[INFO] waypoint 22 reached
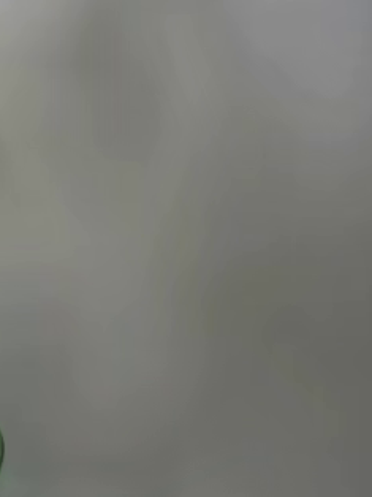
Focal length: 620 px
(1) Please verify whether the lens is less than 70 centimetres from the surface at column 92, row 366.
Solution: yep
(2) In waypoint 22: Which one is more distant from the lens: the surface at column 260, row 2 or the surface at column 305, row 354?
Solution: the surface at column 260, row 2
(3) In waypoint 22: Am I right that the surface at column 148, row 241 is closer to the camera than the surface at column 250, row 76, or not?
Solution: yep
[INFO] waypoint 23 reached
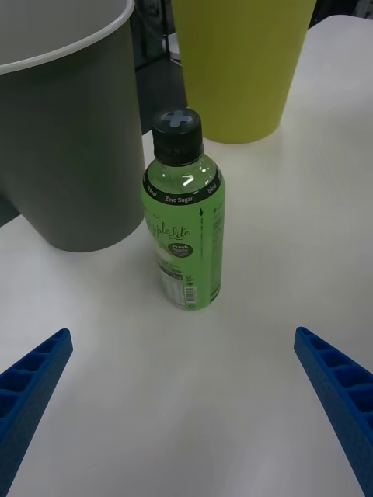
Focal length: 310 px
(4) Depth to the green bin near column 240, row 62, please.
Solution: 38.6 centimetres
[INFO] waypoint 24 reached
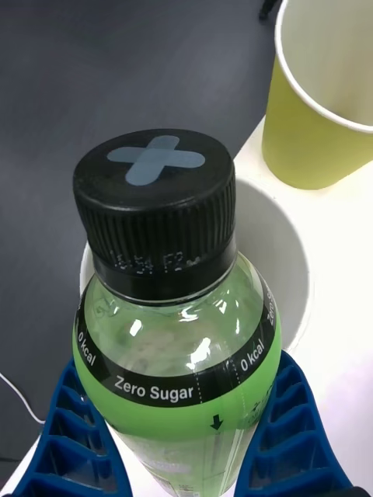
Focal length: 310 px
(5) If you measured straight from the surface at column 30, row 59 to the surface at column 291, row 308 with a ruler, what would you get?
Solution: 171.7 centimetres
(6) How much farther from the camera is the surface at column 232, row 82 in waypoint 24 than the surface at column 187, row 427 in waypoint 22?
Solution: 93.2 centimetres
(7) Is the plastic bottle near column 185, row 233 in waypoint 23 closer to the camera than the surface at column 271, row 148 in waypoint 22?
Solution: yep
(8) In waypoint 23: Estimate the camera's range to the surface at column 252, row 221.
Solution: 40.0 centimetres
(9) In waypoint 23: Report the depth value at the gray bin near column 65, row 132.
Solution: 24.9 centimetres
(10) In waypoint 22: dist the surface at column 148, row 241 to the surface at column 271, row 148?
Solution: 15.1 centimetres
